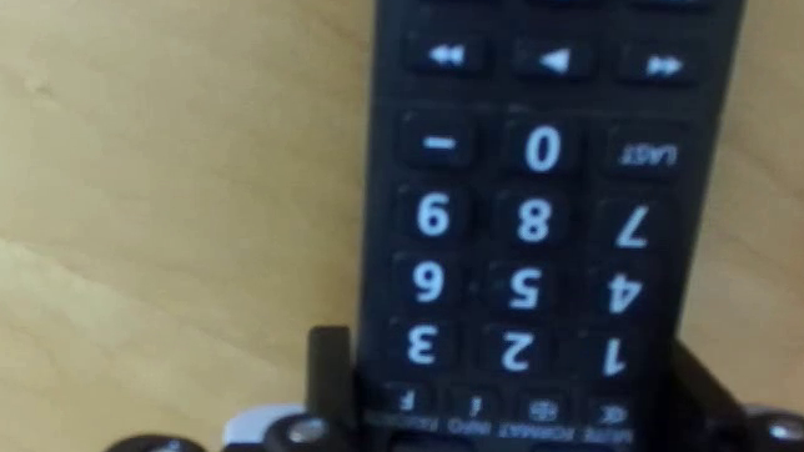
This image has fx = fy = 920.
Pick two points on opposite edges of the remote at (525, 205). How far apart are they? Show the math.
Real size ≈ 4.8 cm
Opposite edges: (367, 194), (698, 218)
Apparent size = sqrt((698 - 367)^2 + (218 - 194)^2) = 332 px
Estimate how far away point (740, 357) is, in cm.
18.2
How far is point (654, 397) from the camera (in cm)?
14.6
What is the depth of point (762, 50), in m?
0.157
